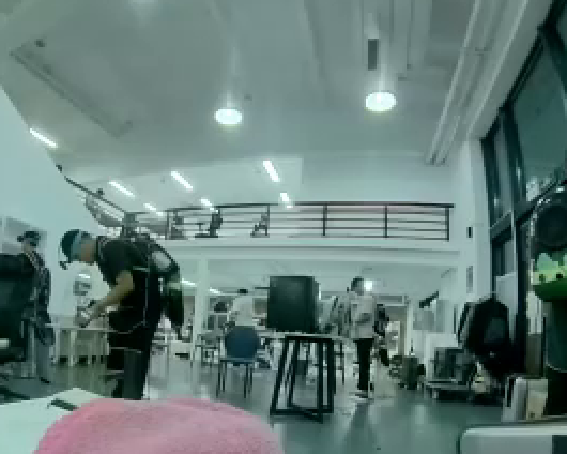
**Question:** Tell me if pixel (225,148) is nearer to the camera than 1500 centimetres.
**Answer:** yep

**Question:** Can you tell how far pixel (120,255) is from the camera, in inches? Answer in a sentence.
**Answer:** Looking through the camera, pixel (120,255) is about 78.0 inches away.

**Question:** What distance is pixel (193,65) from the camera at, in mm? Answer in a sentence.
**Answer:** The camera is separated from pixel (193,65) by 5228 millimetres.

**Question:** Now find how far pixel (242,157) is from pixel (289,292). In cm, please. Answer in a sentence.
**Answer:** The Euclidean distance from pixel (289,292) to pixel (242,157) measures 450.7 centimetres.

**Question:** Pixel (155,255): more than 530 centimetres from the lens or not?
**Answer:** nope

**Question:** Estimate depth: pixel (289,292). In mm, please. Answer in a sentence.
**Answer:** In camera coordinates, pixel (289,292) has a depth of 2722 millimetres.

